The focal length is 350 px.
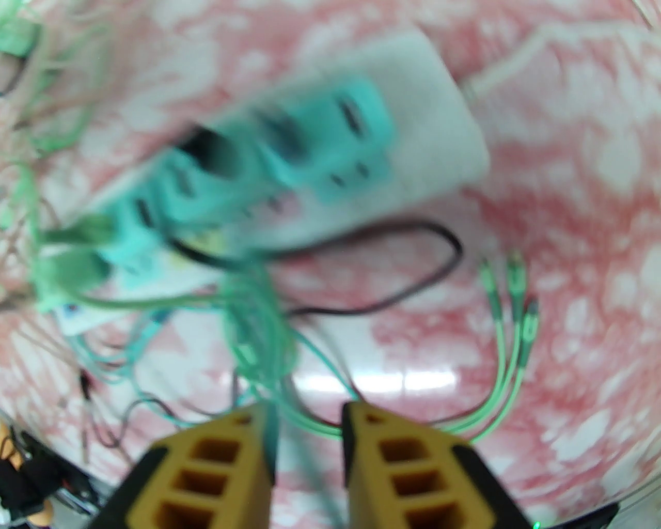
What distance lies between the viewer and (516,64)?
0.143 meters

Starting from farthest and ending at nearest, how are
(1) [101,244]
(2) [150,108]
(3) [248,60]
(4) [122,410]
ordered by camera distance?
(4) [122,410], (2) [150,108], (3) [248,60], (1) [101,244]

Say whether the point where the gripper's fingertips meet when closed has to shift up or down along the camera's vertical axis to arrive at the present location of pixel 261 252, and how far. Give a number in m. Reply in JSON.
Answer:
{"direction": "up", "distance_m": 0.048}

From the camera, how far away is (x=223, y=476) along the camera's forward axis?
2.16 inches

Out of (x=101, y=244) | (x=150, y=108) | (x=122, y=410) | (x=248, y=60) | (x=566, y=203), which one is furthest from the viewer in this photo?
(x=122, y=410)

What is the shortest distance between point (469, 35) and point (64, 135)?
12.53 inches

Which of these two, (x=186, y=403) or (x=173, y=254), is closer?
(x=173, y=254)

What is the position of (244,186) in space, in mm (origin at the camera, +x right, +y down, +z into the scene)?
(-21, -21, 109)

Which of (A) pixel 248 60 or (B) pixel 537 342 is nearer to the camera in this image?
(B) pixel 537 342

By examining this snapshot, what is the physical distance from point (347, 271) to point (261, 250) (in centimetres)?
4.7

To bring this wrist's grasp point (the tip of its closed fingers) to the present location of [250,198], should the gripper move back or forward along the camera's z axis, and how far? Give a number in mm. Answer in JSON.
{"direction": "forward", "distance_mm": 23}

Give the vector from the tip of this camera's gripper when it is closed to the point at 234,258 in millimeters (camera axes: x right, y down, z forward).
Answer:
(-38, -46, 73)

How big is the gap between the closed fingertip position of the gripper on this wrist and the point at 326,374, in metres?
0.099

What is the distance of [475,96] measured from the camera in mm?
152

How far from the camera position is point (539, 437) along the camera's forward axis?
154 millimetres

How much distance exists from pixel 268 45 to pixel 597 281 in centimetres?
23.8

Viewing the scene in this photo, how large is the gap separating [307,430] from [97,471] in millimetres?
295

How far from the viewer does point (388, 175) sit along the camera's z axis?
14.0 centimetres

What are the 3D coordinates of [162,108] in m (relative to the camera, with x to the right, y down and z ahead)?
(-0.097, -0.095, 0.200)

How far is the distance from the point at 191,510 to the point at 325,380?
5.72 inches

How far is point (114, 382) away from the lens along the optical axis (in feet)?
0.770

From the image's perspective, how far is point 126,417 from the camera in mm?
237

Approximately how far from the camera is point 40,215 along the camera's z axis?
24.8 cm

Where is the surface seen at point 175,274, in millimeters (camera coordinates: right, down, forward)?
(-70, 12, 171)

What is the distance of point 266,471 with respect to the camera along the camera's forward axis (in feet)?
0.247

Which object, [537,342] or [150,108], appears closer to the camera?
[537,342]

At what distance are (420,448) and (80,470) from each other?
0.451m
